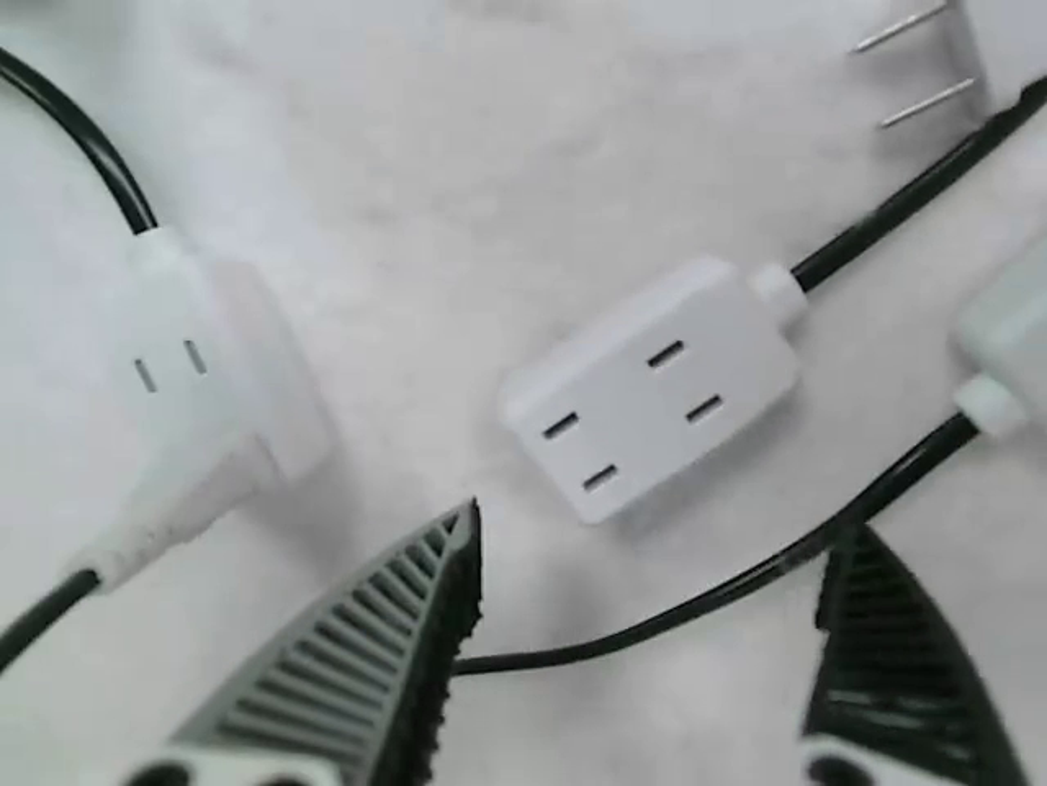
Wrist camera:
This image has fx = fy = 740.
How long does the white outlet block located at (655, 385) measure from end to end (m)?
about 0.053 meters
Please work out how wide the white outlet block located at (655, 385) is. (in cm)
about 3.0 centimeters
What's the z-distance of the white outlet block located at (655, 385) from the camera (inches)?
about 4.9 inches
